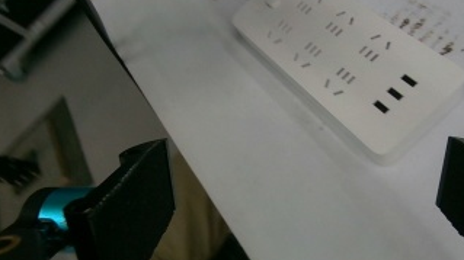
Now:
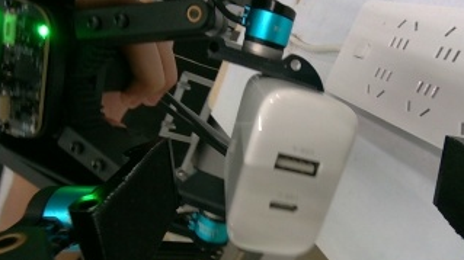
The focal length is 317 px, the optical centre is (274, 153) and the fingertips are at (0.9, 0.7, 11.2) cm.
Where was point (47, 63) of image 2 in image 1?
out of view
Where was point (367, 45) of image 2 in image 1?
out of view
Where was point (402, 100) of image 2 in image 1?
[292, 51]
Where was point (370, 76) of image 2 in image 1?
[273, 24]
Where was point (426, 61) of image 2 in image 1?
[318, 29]
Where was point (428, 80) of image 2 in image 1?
[315, 42]
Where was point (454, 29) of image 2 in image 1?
[343, 13]
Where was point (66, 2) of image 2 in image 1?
out of view
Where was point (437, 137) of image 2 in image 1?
[309, 85]
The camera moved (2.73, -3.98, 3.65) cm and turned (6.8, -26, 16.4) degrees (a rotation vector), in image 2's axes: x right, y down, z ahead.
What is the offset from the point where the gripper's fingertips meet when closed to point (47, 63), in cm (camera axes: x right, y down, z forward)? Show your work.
Match in image 1: out of view, so can't triangulate
Estimated depth ≈ 9.2 cm
Right of the camera = (x - centre x) × depth / focal length = (47 - 274) × 9.2 / 317 = -6.6 cm
Down from the camera = (y - centre y) × depth / focal length = (63 - 153) × 9.2 / 317 = -2.6 cm
Offset = (right, down, depth) - fingertips = (-6.6, -2.6, 9.2) - (0.9, 0.7, 11.2) = (-7.5, -3.3, -2.0) cm
Between the fingers? no
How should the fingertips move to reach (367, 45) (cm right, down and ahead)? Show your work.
Match in image 1: out of view, so can't triangulate
Estimated depth ≈ 26.2 cm
Right of the camera = (x - centre x) × depth / focal length = (367 - 274) × 26.2 / 317 = 7.7 cm
Down from the camera = (y - centre y) × depth / focal length = (45 - 153) × 26.2 / 317 = -8.9 cm
Offset = (right, down, depth) - fingertips = (7.7, -8.9, 26.2) - (0.9, 0.7, 11.2) = (6.8, -9.6, 15.0) cm
Between the fingers? no
